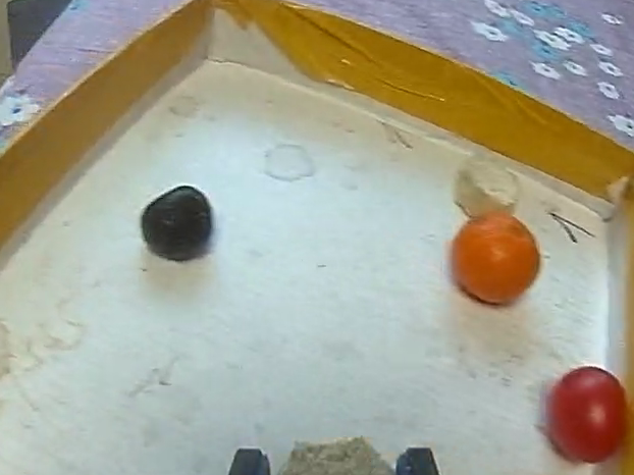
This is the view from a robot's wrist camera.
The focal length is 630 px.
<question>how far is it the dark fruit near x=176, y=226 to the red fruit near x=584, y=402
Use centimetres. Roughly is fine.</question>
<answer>15 centimetres or so.</answer>
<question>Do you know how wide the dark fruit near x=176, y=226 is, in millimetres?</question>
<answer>Around 25 millimetres across.</answer>
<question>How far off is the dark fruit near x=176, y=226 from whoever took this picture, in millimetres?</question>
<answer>It's roughly 210 millimetres from the lens.</answer>
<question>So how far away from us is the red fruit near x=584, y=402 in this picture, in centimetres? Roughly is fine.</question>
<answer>The camera is 19 centimetres from the red fruit near x=584, y=402.</answer>
